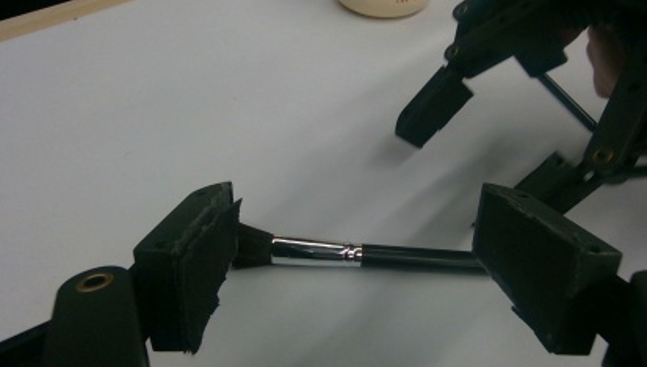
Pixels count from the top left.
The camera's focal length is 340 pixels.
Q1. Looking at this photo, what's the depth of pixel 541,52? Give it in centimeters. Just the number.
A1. 16.2

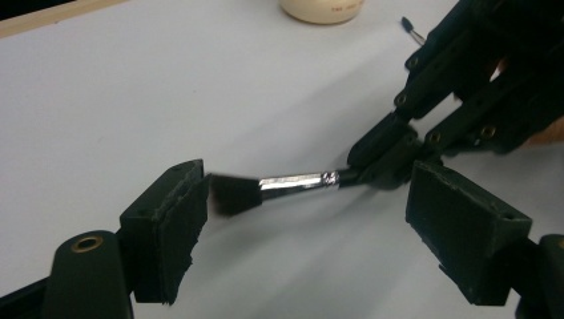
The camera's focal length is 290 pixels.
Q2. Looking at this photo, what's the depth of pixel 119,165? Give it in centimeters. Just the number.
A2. 20.6

